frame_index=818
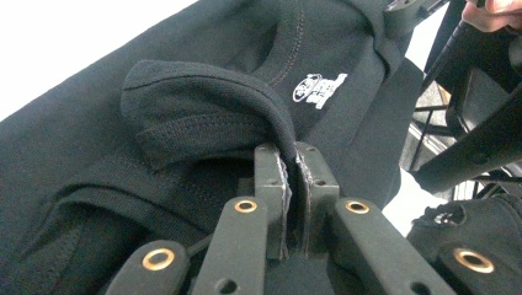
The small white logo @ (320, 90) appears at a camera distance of 6.4 inches.
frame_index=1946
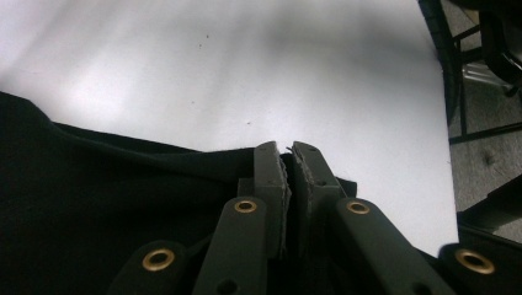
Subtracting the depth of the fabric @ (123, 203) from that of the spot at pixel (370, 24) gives 3.9 inches.
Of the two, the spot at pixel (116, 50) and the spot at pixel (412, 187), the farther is the spot at pixel (116, 50).
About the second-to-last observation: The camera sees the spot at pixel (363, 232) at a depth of 2.4 inches.
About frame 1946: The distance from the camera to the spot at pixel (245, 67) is 7.0 inches.
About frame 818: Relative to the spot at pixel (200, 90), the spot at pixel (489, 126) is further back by 10.9 inches.
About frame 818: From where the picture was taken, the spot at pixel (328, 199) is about 3.1 inches away.
